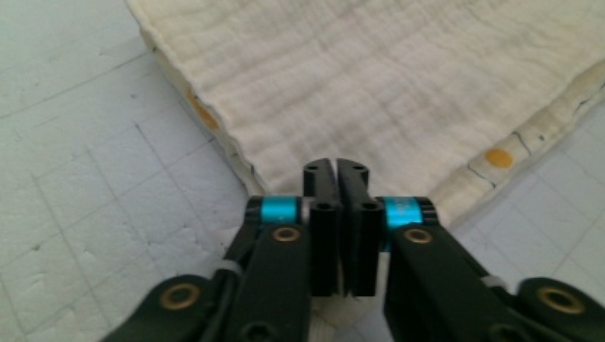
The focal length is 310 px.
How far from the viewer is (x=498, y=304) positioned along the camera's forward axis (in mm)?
51

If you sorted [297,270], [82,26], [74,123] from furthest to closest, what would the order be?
1. [82,26]
2. [74,123]
3. [297,270]

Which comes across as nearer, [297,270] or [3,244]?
[297,270]

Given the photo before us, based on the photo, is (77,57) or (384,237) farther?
(77,57)

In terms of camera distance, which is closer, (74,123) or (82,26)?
(74,123)

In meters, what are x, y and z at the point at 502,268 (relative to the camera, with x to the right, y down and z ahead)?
(0.074, 0.036, 0.113)

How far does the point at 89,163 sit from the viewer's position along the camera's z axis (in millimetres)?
116

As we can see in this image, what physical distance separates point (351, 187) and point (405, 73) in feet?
0.29

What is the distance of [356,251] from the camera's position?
0.253 feet

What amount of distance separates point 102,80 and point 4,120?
0.04m

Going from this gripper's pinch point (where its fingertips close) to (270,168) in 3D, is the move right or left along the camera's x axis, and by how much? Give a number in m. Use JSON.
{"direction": "left", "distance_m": 0.022}

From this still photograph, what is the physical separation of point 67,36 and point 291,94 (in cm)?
10.6

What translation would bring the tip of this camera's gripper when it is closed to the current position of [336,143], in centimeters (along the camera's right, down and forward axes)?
(0.4, -1.9, 1.5)

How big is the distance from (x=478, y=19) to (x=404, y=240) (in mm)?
160

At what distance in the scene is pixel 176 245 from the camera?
0.11 m

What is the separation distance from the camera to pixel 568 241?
12.0cm

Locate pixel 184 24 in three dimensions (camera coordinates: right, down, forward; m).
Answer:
(-0.057, -0.070, 0.148)

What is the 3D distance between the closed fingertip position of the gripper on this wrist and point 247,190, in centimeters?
3.0

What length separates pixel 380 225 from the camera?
0.07 m

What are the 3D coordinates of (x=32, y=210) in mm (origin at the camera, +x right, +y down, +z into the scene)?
(-94, 14, 107)

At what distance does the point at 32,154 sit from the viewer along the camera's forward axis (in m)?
0.12

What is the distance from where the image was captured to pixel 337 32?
0.15m

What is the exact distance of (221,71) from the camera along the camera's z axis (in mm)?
138

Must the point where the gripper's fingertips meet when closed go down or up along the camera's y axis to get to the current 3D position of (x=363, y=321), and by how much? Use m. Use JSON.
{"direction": "down", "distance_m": 0.042}

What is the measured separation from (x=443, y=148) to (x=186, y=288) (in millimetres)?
115

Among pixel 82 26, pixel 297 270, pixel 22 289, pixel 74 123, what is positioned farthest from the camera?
pixel 82 26
